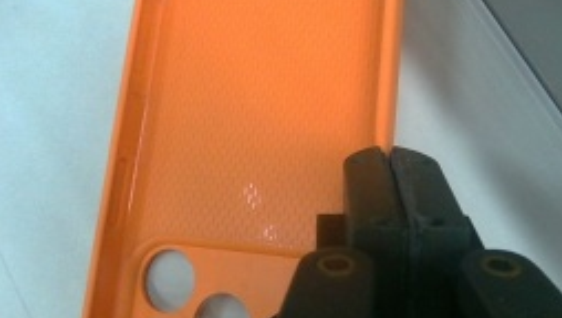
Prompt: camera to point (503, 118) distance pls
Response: Close to 12.6 cm.

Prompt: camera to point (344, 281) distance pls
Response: Close to 6.6 cm.

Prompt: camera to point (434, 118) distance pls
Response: Close to 13.0 cm.

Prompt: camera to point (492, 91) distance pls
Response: Close to 12.8 cm.

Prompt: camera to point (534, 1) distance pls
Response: Close to 12.7 cm.

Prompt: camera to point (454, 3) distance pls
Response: Close to 13.3 cm.

